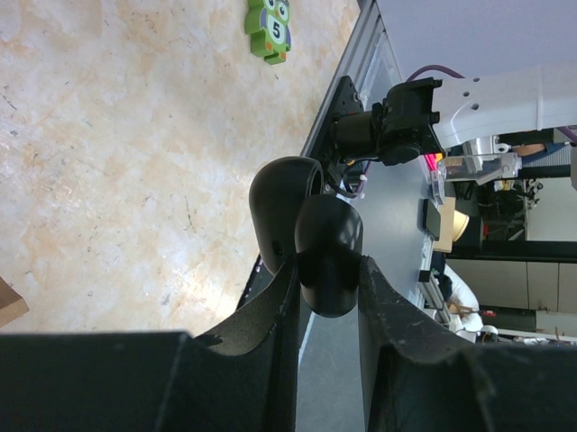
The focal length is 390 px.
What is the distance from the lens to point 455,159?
102.9 cm

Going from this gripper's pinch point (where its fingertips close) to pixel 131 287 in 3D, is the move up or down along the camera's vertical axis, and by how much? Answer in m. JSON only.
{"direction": "down", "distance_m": 0.031}

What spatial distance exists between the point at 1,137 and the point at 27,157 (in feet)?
0.050

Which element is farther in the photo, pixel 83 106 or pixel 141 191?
pixel 141 191

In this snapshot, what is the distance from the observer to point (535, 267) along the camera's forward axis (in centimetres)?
385.6

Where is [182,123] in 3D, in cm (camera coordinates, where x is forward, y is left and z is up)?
(32.7, 8.5, 7.5)

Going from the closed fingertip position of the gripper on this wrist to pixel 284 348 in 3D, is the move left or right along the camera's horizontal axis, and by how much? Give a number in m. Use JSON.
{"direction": "left", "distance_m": 0.018}

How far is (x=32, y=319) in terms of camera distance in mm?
238

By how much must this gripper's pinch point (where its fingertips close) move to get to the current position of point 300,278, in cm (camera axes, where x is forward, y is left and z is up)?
(-1.2, 1.2, -0.3)

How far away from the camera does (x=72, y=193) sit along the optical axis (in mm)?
256

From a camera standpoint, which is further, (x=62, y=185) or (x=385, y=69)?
(x=385, y=69)

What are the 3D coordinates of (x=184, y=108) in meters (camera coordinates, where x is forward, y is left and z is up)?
(0.328, 0.084, 0.088)

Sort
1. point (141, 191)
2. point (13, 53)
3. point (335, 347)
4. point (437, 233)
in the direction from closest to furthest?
point (13, 53)
point (141, 191)
point (335, 347)
point (437, 233)

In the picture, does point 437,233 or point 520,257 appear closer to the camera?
point 437,233

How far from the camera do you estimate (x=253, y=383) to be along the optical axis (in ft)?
0.167

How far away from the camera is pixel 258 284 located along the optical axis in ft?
1.324

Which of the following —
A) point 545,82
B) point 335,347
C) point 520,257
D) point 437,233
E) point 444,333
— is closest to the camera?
point 444,333

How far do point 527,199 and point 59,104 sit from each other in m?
4.786

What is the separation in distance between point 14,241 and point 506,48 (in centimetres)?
75.8

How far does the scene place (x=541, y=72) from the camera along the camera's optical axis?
0.352 metres

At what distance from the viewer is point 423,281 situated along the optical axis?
864 millimetres

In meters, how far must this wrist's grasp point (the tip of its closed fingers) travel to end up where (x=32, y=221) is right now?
0.185

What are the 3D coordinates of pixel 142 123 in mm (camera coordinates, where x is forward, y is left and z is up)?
(297, 105, 68)

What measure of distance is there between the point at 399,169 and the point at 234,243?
1.623ft

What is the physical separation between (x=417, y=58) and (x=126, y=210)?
0.659 m

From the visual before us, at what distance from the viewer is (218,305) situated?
14.14 inches

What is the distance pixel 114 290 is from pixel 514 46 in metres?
0.727
